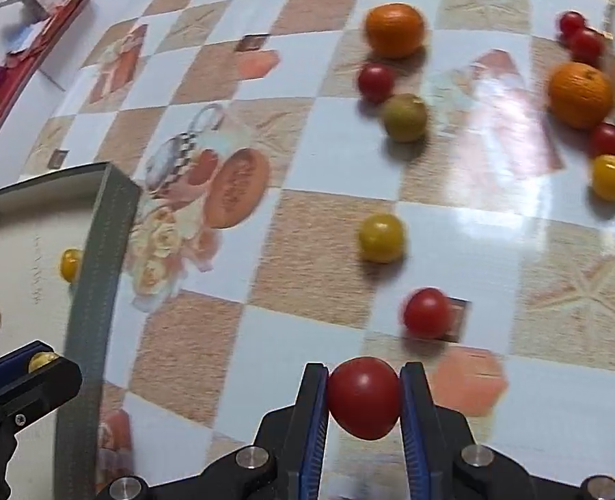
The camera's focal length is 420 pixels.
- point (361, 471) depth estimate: 0.161 m.
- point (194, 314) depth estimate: 0.220 m.
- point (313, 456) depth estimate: 0.083 m.
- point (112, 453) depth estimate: 0.208 m.
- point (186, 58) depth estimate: 0.321 m.
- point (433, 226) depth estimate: 0.191 m.
